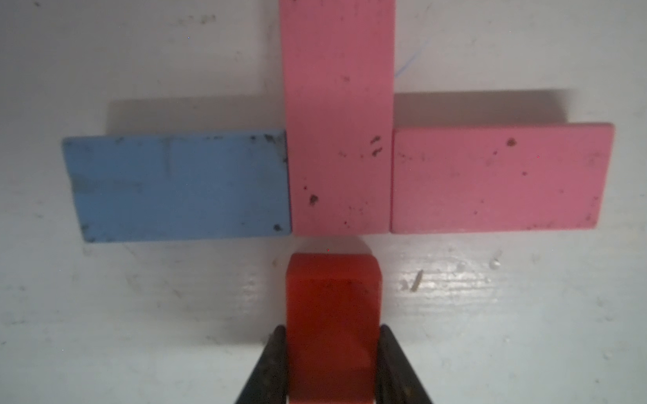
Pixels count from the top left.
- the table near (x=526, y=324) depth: 99 mm
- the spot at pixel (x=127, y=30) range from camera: 73 mm
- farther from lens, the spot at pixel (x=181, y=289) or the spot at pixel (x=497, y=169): the spot at pixel (x=181, y=289)
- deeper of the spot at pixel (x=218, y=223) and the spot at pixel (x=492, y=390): the spot at pixel (x=492, y=390)
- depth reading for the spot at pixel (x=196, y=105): 79 mm
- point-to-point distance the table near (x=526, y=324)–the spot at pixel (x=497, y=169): 66 mm
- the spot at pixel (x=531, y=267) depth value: 93 mm
